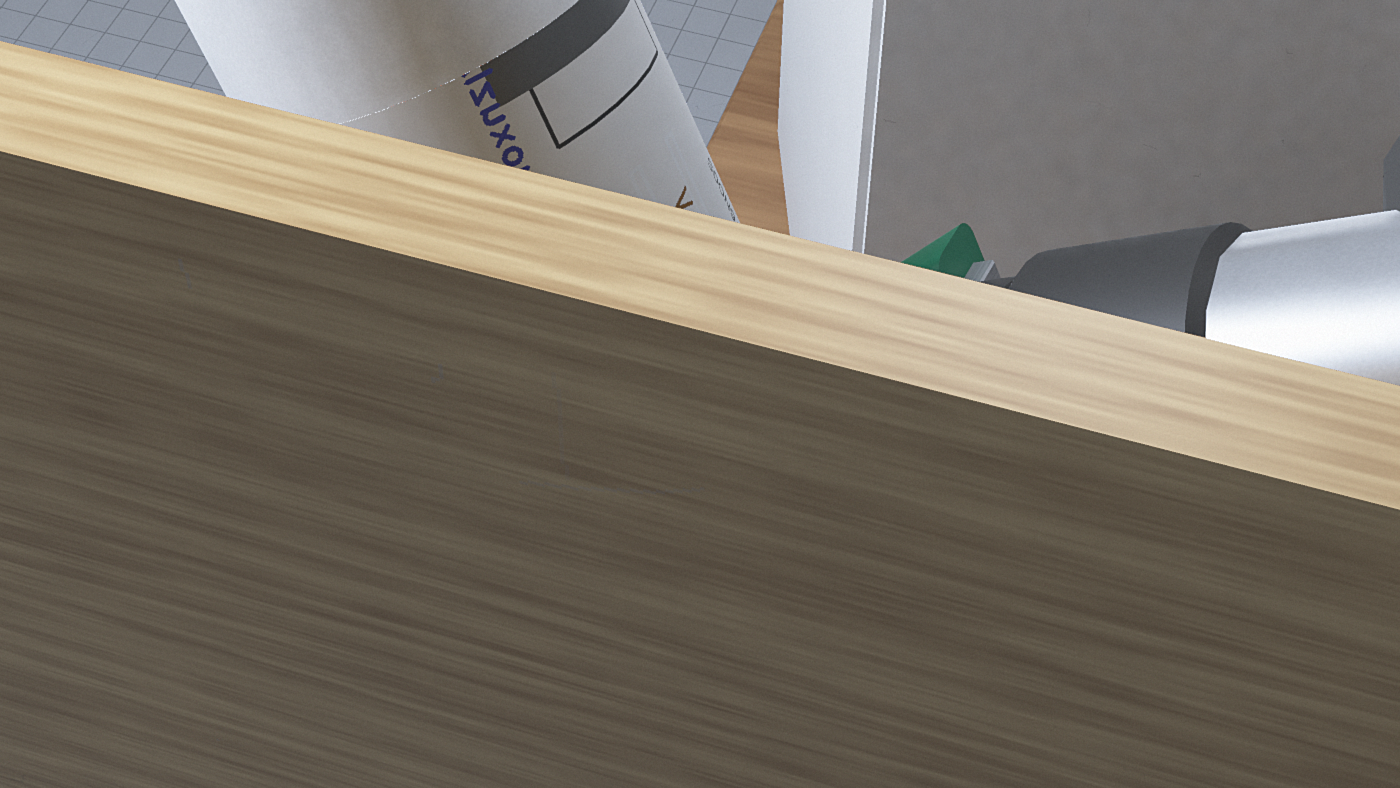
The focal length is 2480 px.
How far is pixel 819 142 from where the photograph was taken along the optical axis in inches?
34.29

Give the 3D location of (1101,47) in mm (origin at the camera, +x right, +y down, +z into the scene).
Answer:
(116, -100, 718)

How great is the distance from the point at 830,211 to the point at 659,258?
1.707 ft

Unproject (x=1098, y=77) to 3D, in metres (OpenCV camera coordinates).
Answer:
(0.117, -0.093, 0.727)

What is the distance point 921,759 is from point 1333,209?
44.8 cm

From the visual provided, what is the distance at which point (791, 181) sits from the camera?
3.242 ft

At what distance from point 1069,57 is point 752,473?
1.348ft

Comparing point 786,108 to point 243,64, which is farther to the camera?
point 786,108

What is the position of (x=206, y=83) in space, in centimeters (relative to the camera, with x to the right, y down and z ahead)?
(-44.7, -28.1, 224.5)

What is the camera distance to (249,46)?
490mm

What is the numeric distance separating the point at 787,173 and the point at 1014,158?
0.262 meters

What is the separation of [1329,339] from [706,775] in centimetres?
14.6

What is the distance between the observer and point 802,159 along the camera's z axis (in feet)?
3.076

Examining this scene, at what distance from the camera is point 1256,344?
46.2cm

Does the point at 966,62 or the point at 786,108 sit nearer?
the point at 966,62

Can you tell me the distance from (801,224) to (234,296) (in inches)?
24.31

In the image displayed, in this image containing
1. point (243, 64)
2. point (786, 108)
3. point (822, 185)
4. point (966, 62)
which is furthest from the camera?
point (786, 108)

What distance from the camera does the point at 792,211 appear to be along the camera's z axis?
98.9 centimetres

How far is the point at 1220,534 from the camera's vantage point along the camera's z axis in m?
0.315

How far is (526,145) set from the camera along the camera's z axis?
1.624ft

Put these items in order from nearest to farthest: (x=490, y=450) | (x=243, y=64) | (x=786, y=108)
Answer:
1. (x=490, y=450)
2. (x=243, y=64)
3. (x=786, y=108)

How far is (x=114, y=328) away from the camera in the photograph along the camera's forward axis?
14.21 inches

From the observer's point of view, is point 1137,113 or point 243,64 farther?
point 1137,113
